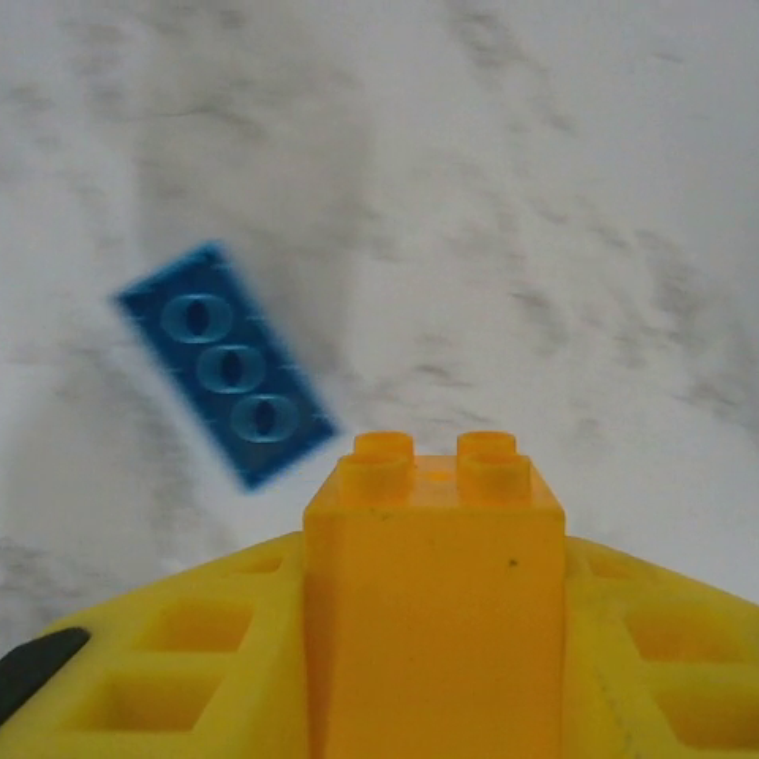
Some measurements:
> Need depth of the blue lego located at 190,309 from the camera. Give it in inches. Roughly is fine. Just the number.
6
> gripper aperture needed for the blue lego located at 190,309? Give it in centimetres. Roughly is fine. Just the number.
3
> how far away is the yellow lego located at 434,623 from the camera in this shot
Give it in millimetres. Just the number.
82
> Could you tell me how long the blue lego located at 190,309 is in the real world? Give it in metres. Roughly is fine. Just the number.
0.06
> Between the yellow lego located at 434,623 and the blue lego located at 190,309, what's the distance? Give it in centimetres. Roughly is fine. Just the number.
11
